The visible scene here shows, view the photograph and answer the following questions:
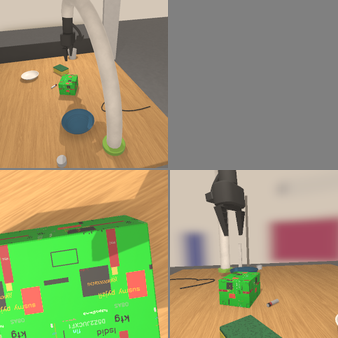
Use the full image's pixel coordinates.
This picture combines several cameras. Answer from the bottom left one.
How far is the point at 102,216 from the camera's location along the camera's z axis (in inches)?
12.18

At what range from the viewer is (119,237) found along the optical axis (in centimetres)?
23.8

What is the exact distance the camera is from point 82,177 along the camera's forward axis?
0.987 feet

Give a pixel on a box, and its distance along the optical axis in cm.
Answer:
(73, 292), 24.2 cm

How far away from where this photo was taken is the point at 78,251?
23.7cm
